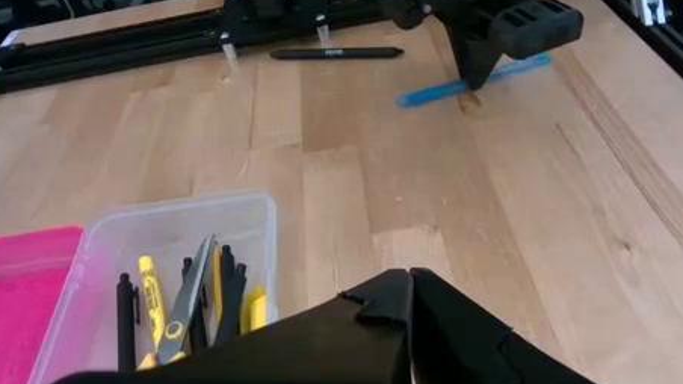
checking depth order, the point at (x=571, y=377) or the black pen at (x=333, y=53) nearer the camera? point at (x=571, y=377)
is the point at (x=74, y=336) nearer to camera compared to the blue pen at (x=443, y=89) Yes
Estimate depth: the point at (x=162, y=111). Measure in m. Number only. 0.496
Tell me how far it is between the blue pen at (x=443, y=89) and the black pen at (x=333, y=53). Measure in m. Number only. 0.130
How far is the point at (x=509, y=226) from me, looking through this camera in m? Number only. 0.328
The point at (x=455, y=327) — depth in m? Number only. 0.075
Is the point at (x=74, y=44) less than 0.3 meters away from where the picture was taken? No
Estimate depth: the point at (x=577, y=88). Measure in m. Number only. 0.419
